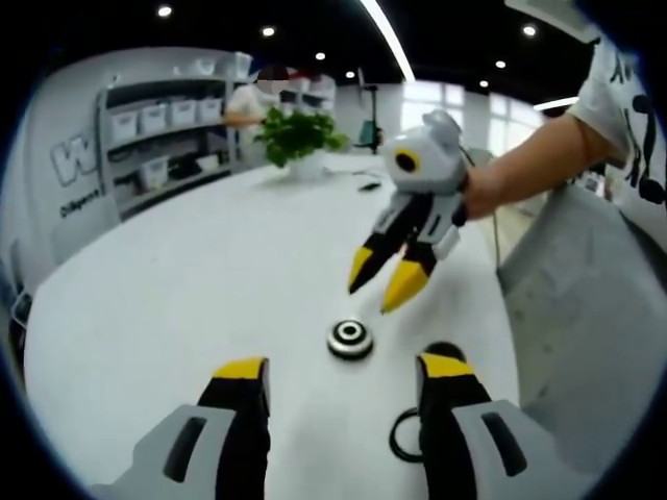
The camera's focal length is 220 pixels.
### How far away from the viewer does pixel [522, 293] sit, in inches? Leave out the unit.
9.3

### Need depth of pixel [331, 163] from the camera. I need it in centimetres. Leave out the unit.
128.3

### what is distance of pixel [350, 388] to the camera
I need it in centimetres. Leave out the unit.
15.8

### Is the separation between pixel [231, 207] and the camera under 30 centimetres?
No.

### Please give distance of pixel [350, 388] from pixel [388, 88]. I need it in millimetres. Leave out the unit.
5202

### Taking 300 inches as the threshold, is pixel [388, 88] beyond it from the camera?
No.

